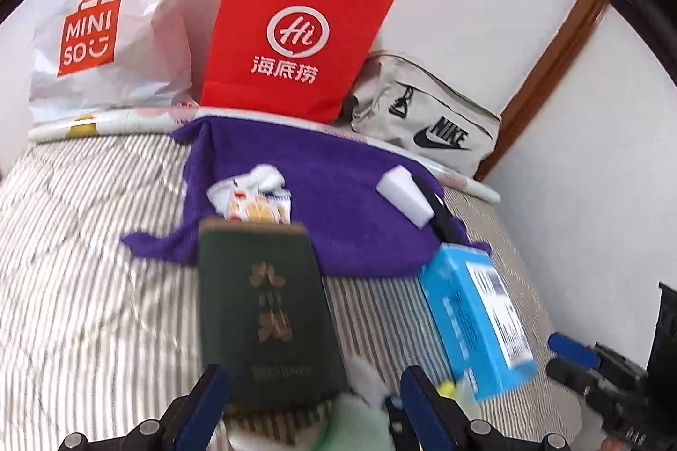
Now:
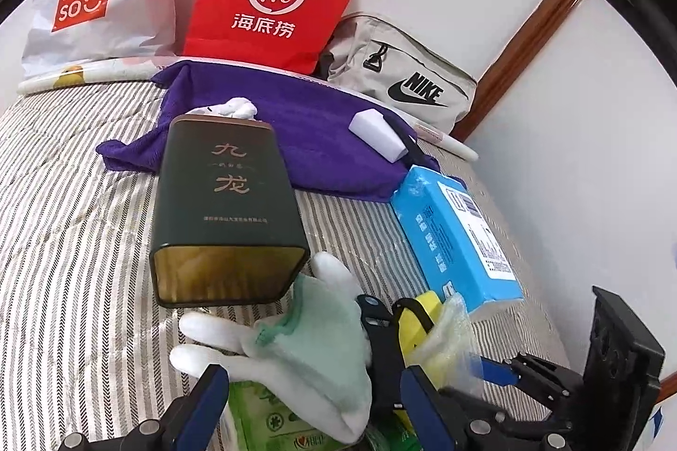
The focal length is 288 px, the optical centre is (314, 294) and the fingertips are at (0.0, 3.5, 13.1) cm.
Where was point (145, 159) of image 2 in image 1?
[176, 257]
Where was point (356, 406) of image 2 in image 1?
out of view
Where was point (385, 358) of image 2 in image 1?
out of view
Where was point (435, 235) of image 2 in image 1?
[460, 322]
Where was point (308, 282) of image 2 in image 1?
[344, 402]
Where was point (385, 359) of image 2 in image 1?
out of view
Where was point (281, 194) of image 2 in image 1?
[322, 337]
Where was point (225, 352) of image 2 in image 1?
out of view
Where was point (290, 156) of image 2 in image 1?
[322, 246]
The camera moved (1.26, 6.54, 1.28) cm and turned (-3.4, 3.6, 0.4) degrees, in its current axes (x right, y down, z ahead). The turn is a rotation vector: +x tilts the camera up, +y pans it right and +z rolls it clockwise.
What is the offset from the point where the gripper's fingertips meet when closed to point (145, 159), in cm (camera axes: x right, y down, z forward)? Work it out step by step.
In image 1: (176, 257)
Lens distortion: too large to triangulate
Depth by eye ~ 17.5 cm
Right of the camera ~ -13.0 cm
Down from the camera ~ -10.4 cm
From the fingertips = (right, down, depth) - fingertips = (-13.0, -10.4, 17.5) - (0.0, 3.5, 13.1) = (-13.0, -13.9, 4.4) cm
Between the fingers? no
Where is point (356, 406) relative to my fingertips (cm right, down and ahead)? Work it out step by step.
In image 1: out of view, so can't triangulate
Depth by eye ~ 12.8 cm
Right of the camera ~ 2.0 cm
Down from the camera ~ 5.3 cm
From the fingertips = (right, down, depth) - fingertips = (2.0, 5.3, 12.8) - (0.0, 3.5, 13.1) = (2.0, 1.8, -0.3) cm
Between the fingers? maybe
